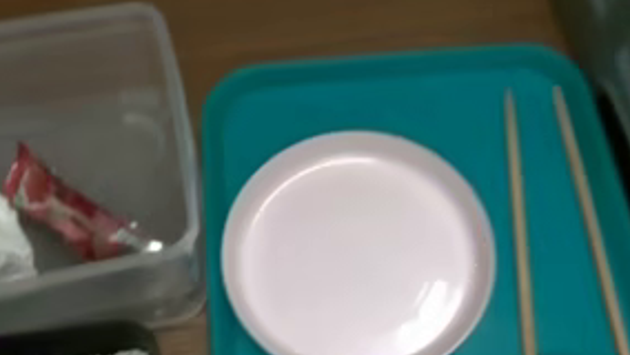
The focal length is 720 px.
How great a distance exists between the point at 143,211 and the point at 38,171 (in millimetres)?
75

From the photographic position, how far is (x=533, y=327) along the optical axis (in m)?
0.48

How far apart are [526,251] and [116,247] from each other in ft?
0.94

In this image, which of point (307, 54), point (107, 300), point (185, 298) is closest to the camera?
point (107, 300)

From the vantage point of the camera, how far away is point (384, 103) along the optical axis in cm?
57.1

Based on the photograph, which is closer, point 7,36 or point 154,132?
point 7,36

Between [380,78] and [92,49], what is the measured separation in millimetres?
219

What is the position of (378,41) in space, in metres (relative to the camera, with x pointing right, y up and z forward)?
(0.052, 0.112, 0.603)

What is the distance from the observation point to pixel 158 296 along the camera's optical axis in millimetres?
446

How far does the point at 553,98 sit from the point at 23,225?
40.9 cm

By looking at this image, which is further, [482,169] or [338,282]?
[482,169]

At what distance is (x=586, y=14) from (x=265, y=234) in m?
0.31

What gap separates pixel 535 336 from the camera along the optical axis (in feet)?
1.59

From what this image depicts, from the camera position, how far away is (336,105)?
1.868ft

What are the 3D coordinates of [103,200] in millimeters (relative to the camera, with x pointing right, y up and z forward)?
(-154, -18, 527)

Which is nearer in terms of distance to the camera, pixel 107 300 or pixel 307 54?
pixel 107 300

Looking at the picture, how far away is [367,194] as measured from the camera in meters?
0.53

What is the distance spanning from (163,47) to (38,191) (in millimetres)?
131

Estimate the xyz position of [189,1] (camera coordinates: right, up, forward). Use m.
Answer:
(-0.105, 0.147, 0.620)

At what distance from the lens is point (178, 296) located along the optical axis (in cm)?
45.5

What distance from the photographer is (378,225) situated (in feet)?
1.69

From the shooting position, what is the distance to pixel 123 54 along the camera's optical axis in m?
0.51

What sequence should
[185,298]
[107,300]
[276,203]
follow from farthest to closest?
[276,203]
[185,298]
[107,300]
